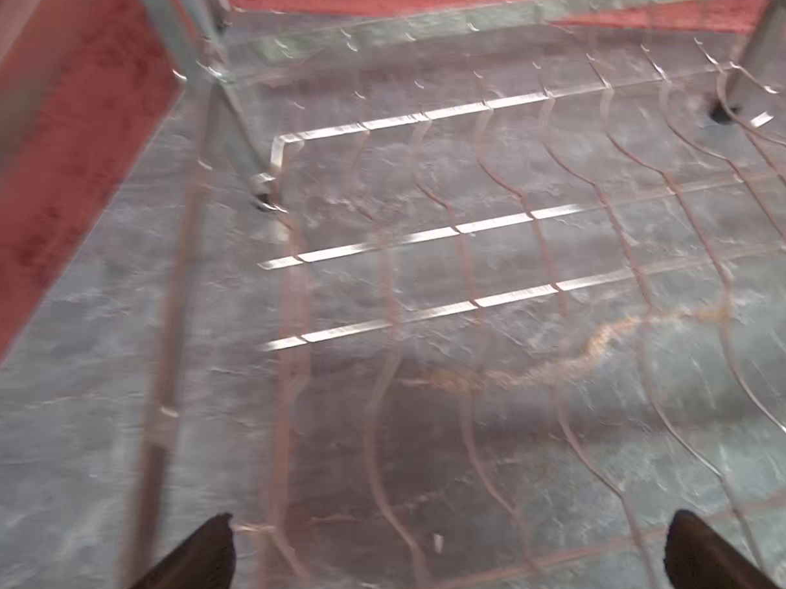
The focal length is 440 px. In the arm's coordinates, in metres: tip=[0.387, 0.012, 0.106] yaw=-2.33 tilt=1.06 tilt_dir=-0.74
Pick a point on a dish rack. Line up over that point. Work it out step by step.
Dish rack: at (599, 328)
Spot straight below the gripper: (454, 571)
Error right in the image ~ 0.076 m
Error up in the image ~ 0.100 m
Image right, in the arm's axes = (cos(yaw), sin(yaw)) = (cos(-2.33), sin(-2.33)) = (-0.688, -0.725)
Image up, in the arm's axes = (-sin(yaw), cos(yaw)) = (0.725, -0.688)
Move = error right * image right + error up * image up = 0.076 * (-0.688, -0.725) + 0.100 * (0.725, -0.688) = (0.020, -0.124) m
Target = tip + move = (0.387, 0.012) + (0.020, -0.124) = (0.407, -0.112) m
Length of the move = sqrt(0.020**2 + (-0.124)**2) = 0.126 m
Lined up to begin with (within 0.02 m)? 0.126 >= 0.02, so no
